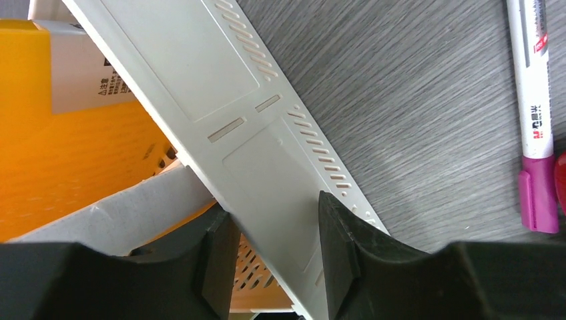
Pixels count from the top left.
Are both of these false from the camera's view: 'the magenta cap at pixel x=540, y=195 is left of the gripper' and 'the gripper is right of the magenta cap at pixel x=540, y=195'? yes
If I slice the image with a vertical cut through the gripper, which piece, left or right, would not contain the magenta cap at pixel x=540, y=195? left
